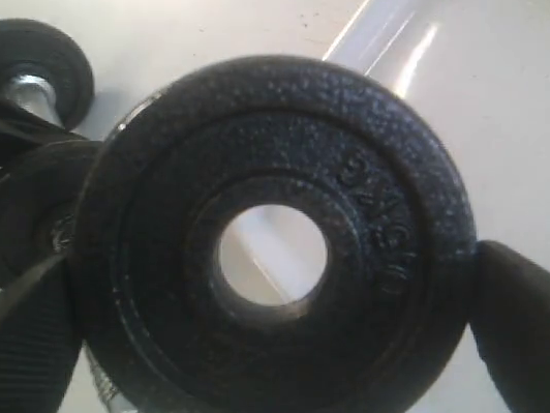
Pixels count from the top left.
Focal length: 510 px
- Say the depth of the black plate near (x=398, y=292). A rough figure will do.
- 4 inches.
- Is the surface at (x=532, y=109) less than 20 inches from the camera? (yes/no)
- Yes.
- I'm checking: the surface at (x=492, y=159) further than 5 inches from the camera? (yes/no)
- Yes.
